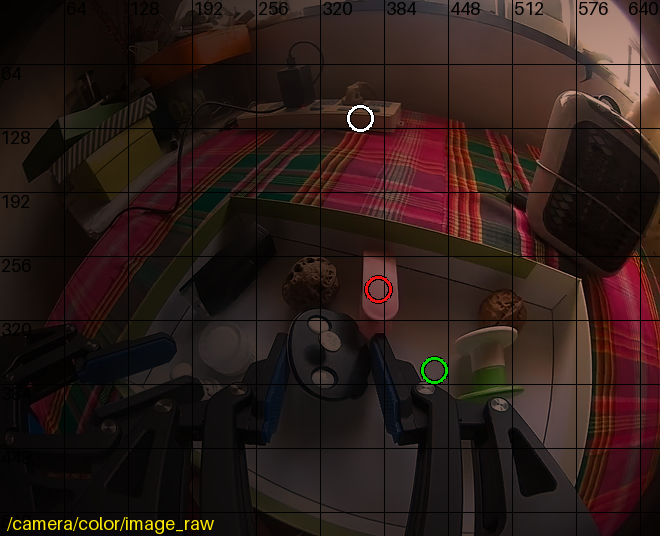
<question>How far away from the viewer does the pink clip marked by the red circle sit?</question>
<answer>12.0 centimeters</answer>
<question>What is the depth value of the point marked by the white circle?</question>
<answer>28.1 centimeters</answer>
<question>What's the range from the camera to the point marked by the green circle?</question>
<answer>11.5 centimeters</answer>
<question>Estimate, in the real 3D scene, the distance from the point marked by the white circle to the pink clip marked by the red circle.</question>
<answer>26.5 centimeters</answer>
